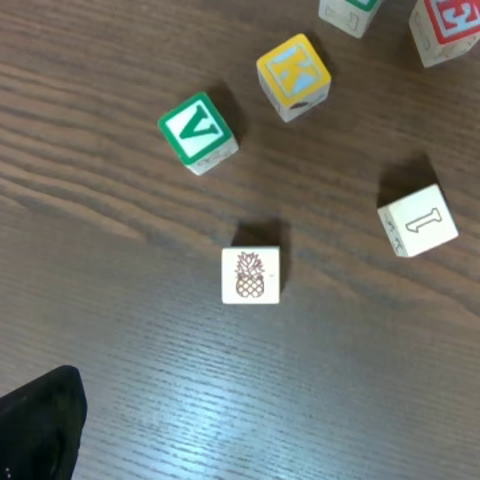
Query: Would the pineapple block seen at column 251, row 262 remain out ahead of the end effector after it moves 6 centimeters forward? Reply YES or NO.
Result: YES
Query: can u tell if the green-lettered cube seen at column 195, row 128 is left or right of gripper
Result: left
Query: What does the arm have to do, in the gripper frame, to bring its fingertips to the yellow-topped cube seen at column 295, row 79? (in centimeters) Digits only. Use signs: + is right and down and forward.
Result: (0.4, -4.8, 17.3)
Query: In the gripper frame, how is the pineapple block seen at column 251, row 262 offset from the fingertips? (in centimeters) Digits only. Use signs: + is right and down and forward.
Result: (-1.9, 3.8, 12.9)
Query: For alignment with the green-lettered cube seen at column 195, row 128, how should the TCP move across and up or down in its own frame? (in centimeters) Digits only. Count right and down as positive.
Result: (-4.9, -2.5)
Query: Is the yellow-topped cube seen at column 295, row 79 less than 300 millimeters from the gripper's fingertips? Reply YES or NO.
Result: YES
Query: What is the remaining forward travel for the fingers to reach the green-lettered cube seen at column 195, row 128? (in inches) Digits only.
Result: 6.3
